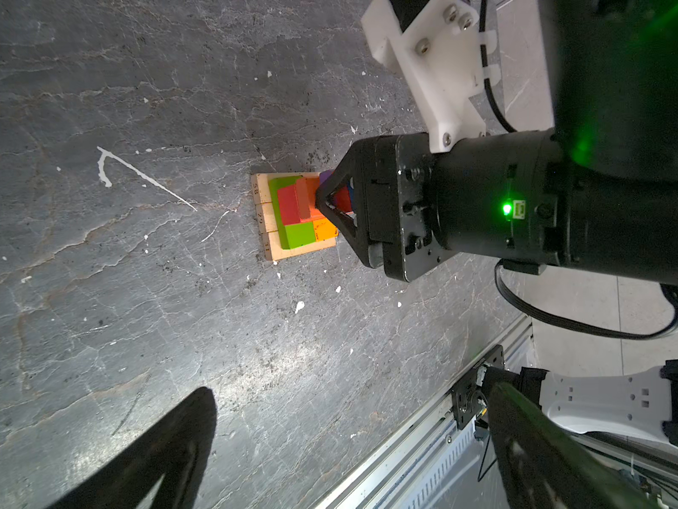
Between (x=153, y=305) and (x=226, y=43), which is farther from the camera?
(x=226, y=43)

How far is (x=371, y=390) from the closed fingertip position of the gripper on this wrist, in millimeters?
291

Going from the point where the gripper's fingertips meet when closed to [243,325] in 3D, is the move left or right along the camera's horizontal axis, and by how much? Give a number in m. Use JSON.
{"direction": "left", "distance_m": 0.088}

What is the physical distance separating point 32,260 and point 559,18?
0.269 metres

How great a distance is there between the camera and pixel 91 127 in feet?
0.645

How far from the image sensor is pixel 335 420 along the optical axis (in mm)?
327

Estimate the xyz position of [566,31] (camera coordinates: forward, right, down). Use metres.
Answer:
(0.060, 0.052, -0.047)

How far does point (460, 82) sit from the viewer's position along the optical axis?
0.138 meters

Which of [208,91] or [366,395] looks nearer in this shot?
[208,91]

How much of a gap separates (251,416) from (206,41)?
306mm

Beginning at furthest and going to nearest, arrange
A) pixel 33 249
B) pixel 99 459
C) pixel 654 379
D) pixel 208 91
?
1. pixel 654 379
2. pixel 208 91
3. pixel 99 459
4. pixel 33 249

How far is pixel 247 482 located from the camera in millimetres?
265

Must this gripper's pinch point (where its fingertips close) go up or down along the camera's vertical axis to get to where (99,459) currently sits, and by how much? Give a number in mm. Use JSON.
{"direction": "down", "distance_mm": 80}

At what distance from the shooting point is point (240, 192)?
0.848ft

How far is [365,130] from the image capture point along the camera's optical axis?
354 millimetres

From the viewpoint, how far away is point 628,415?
0.293 meters

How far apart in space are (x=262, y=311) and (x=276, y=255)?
0.051 m

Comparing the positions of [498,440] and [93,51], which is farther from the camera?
[93,51]

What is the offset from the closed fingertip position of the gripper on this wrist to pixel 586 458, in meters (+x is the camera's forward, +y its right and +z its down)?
(-0.036, 0.049, -0.005)

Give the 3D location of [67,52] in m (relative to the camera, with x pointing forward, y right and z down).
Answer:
(0.188, -0.176, -0.122)

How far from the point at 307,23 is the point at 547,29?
0.311 meters

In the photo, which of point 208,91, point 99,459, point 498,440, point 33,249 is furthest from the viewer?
point 208,91

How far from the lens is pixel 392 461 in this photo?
1.265 feet

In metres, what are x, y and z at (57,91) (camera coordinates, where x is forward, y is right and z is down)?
(0.186, -0.179, -0.097)

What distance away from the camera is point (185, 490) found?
0.283 feet

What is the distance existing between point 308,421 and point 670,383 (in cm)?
35.2

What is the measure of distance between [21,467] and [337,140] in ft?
1.096
